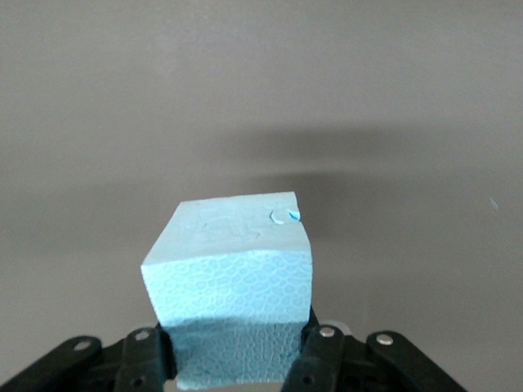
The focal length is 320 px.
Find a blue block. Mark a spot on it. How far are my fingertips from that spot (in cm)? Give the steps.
Where the fingertips would meet: at (244, 319), depth ≈ 16.4 cm
Blue block: at (227, 267), depth ≈ 11.0 cm
Ahead = object depth − fingertip depth = 11.0 − 16.4 = -5.4 cm
Right of the fingertips ≈ -0.2 cm
Down from the fingertips ≈ -3.9 cm
Distance = √(ahead² + right² + down²) = √((-5.4)² + (-0.2)² + (-3.9)²) = 6.7 cm
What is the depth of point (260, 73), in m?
0.286
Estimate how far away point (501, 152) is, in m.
0.317
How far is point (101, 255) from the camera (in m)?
0.350
